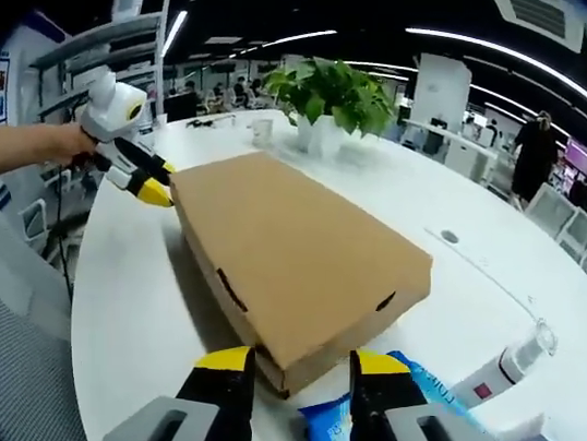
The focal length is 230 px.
* **camera depth of the box located at column 291, row 257 (meters):** 0.154
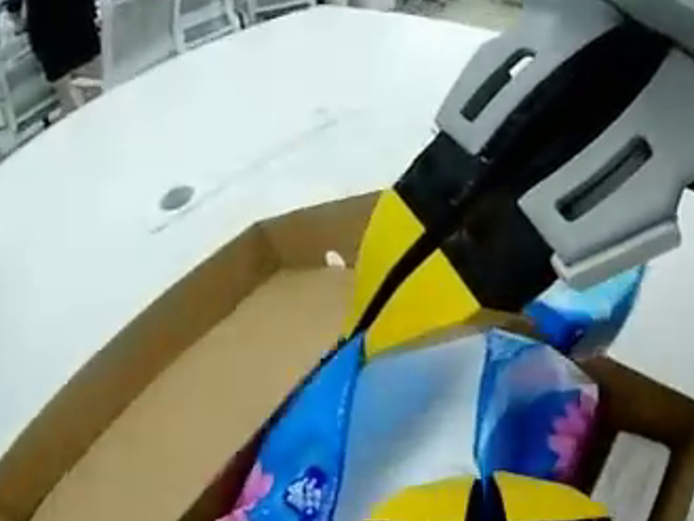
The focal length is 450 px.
* **camera depth of the white paper slip located at column 631, row 484 (meters):** 0.137
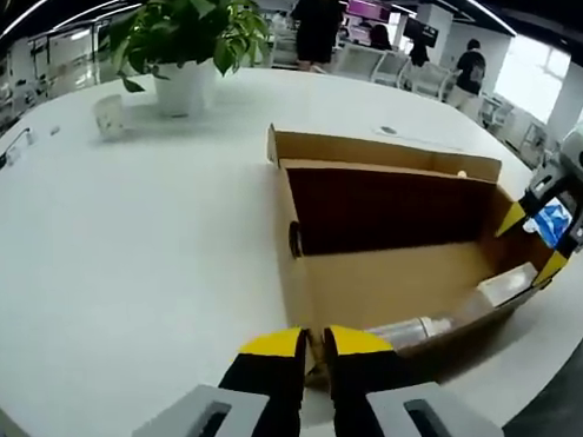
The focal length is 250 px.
* **camera depth of the worktop located at column 108, row 245 (meters):** 0.229
